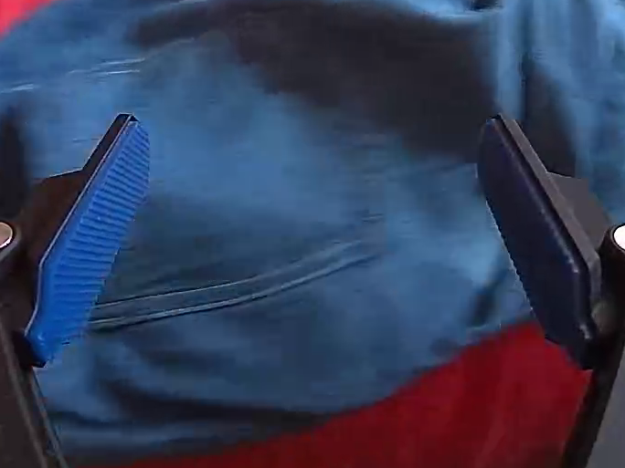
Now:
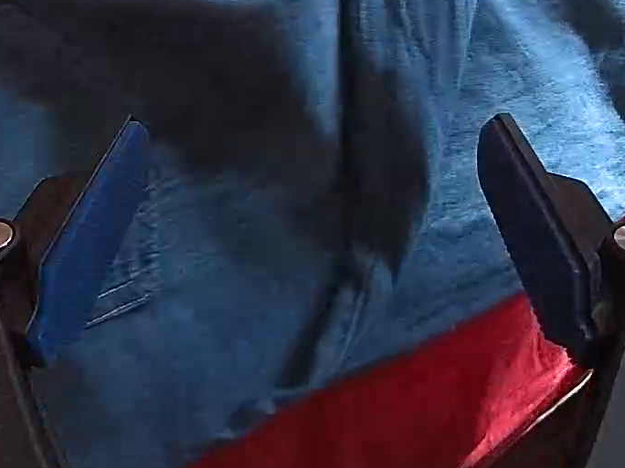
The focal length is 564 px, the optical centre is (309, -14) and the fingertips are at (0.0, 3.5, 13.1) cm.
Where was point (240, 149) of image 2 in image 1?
[443, 136]
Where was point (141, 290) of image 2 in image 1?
[368, 245]
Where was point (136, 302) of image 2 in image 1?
[363, 255]
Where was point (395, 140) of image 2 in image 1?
[557, 136]
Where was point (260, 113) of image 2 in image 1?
[461, 108]
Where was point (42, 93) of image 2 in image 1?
[287, 86]
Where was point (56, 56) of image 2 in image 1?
[299, 56]
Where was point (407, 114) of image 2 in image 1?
[566, 116]
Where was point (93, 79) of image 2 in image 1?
[331, 77]
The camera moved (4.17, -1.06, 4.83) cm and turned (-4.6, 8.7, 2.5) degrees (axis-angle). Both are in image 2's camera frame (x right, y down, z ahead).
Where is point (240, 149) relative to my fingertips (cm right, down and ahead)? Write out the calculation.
Same point in image 1: (443, 136)
Lens distortion: too large to triangulate
Estimated depth ≈ 16.3 cm
Right of the camera ≈ -2.0 cm
Down from the camera ≈ 4.9 cm
Offset = (right, down, depth) − fingertips = (-2.0, 4.9, 16.3) − (0.0, 3.5, 13.1) = (-2.0, 1.4, 3.2) cm
If I closed now, would that point be between the fingertips? no
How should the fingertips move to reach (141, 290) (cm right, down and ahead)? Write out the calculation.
Same point in image 1: (368, 245)
Lens distortion: too large to triangulate
Estimated depth ≈ 13.5 cm
Right of the camera ≈ -4.7 cm
Down from the camera ≈ 8.4 cm
Offset = (right, down, depth) − fingertips = (-4.7, 8.4, 13.5) − (0.0, 3.5, 13.1) = (-4.7, 4.9, 0.4) cm
If I closed now, would that point be between the fingertips? no
